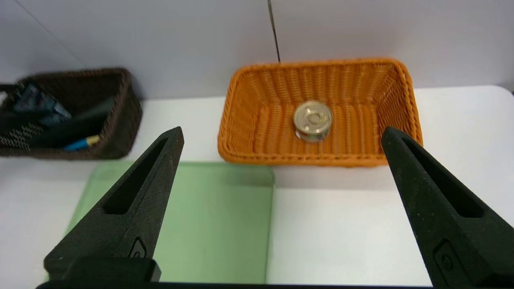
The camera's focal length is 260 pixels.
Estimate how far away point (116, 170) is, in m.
0.53
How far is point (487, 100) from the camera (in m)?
0.45
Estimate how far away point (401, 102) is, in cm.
39.8
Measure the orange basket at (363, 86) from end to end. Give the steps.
Actual span: about 29.5 cm
Endpoints: (223, 112), (417, 112)
Span in the image = 417 - 223 = 194 px
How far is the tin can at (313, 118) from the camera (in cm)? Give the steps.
Actual span: about 7.3 cm
Endpoints: (313, 100), (313, 142)
Span in the image = 142 - 100 = 42 px
Depth = focal length * actual span / span in the image = 260 * 7.3 / 42 = 45.2 cm
